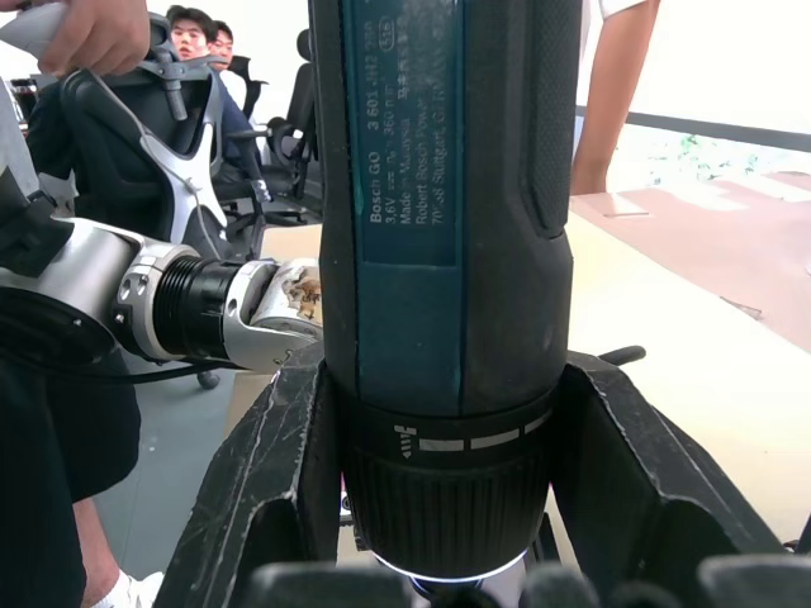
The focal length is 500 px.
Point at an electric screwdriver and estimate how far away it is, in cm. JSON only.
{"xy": [446, 256], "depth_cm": 6.3}
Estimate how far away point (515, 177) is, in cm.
6.2
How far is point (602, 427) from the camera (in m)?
0.068
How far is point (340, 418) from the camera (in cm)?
8.0
